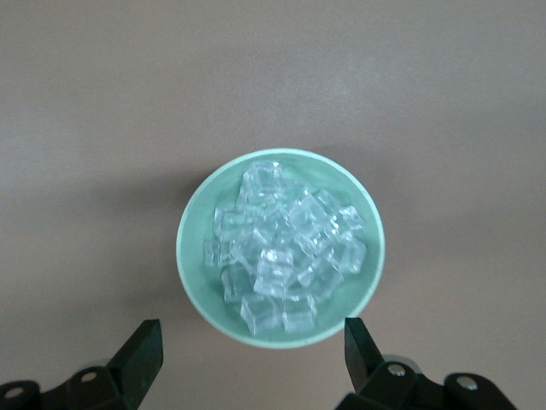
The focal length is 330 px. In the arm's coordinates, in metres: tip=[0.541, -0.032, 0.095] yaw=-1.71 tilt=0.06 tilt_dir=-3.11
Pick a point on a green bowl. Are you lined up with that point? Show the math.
Green bowl: pixel (319, 171)
Spot straight below the gripper: (257, 275)
Error right in the image ≈ 0.040 m
Error up in the image ≈ 0.071 m
Image right, in the arm's axes = (cos(yaw), sin(yaw)) = (cos(-1.71), sin(-1.71)) = (-0.139, -0.990)
Image up, in the arm's axes = (-sin(yaw), cos(yaw)) = (0.990, -0.139)
Move = error right × image right + error up × image up = 0.040 × (-0.139, -0.990) + 0.071 × (0.990, -0.139) = (0.065, -0.049) m
New position = tip + move = (0.541, -0.032) + (0.065, -0.049) = (0.606, -0.081) m
Distance to move = √(0.065² + (-0.049)²) = 0.081 m
Lined up (within 0.02 m)? 0.081 ≥ 0.02, so no
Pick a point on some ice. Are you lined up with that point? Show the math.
Ice: pixel (260, 311)
Spot straight below the gripper: (257, 275)
Error right in the image ≈ 0.001 m
Error up in the image ≈ -0.027 m
Image right, in the arm's axes = (cos(yaw), sin(yaw)) = (cos(-1.71), sin(-1.71)) = (-0.139, -0.990)
Image up, in the arm's axes = (-sin(yaw), cos(yaw)) = (0.990, -0.139)
Move = error right × image right + error up × image up = 0.001 × (-0.139, -0.990) + (-0.027) × (0.990, -0.139) = (-0.027, 0.003) m
New position = tip + move = (0.541, -0.032) + (-0.027, 0.003) = (0.514, -0.029) m
Distance to move = √((-0.027)² + 0.003²) = 0.027 m
Lined up (within 0.02 m)? 0.027 ≥ 0.02, so no
